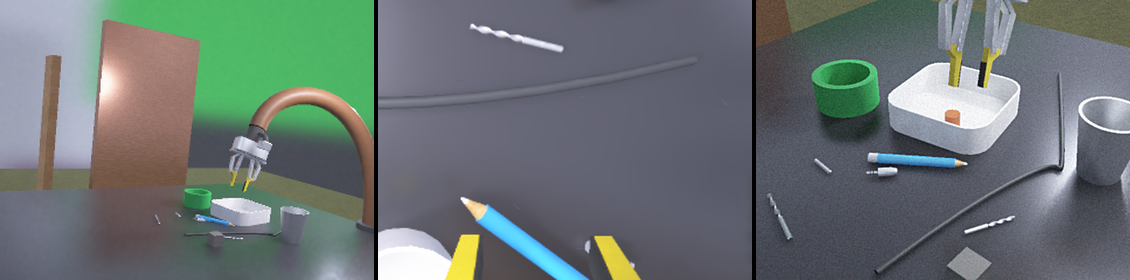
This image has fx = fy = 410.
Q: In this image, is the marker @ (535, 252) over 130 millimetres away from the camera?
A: Yes.
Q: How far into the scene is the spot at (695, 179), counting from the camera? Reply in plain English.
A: 306 millimetres.
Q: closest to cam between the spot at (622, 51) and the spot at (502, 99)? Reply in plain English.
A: The spot at (502, 99), by the look of it.
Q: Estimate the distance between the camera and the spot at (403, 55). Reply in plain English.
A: 220 millimetres.
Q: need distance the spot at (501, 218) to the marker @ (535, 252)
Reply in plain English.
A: roughly 29 millimetres
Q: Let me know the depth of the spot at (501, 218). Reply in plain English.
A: The camera is 235 millimetres from the spot at (501, 218).
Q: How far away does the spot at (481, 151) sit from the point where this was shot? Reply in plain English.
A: 239 millimetres, roughly.
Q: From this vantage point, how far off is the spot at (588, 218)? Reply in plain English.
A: Maybe 270 millimetres.
